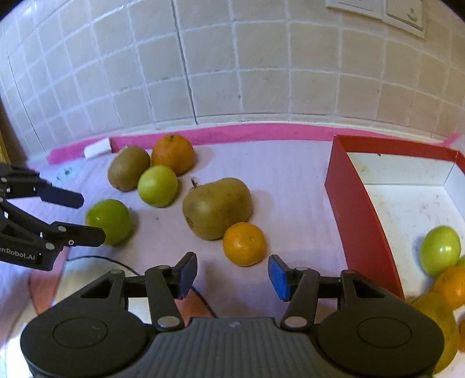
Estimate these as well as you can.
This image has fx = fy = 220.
### Give an estimate of the distance between the red box at (359, 208) and the small orange at (244, 243). (in mm)
About 96 mm

### distance from camera to the small orange (mm)?
About 175 mm

### I'm wondering whether the small orange is less wide than 50 mm. Yes or no?
Yes

### Looking at this photo, what's the depth of the red box (mm)?
About 150 mm

